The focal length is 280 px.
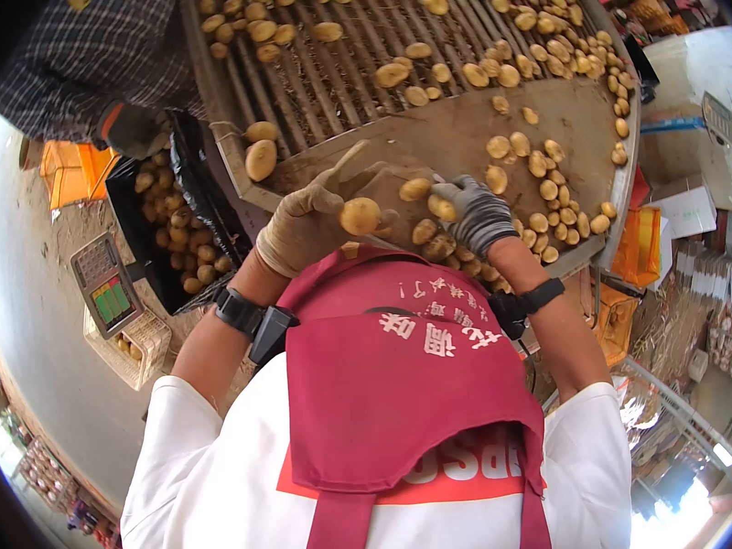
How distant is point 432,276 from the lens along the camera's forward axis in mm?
302

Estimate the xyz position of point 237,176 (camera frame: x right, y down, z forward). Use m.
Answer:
(-0.188, -0.141, 0.361)

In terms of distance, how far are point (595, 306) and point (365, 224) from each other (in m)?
0.69

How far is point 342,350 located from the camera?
0.18 meters

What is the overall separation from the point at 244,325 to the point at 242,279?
0.05m

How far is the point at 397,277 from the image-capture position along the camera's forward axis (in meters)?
0.30

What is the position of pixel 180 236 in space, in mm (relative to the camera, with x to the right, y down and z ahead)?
(-458, -91, 575)

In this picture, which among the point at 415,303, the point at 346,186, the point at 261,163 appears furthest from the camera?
the point at 261,163

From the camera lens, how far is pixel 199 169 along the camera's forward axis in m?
0.46

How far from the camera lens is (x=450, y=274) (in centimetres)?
31.8

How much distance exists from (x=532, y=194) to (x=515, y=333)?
0.30 meters

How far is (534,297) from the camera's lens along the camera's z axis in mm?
302

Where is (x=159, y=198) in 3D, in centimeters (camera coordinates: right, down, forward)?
(-51.6, -18.5, 53.7)

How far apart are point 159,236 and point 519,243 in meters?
0.79

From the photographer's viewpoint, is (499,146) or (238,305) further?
(499,146)

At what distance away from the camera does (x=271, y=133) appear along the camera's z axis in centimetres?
37.0

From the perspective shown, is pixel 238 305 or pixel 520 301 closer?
pixel 238 305

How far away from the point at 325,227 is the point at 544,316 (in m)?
0.28

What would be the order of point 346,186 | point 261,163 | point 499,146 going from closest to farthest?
point 346,186 < point 261,163 < point 499,146

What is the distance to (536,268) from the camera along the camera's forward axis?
314 mm

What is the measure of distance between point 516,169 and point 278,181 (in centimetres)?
42.2

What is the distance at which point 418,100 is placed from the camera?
0.38m
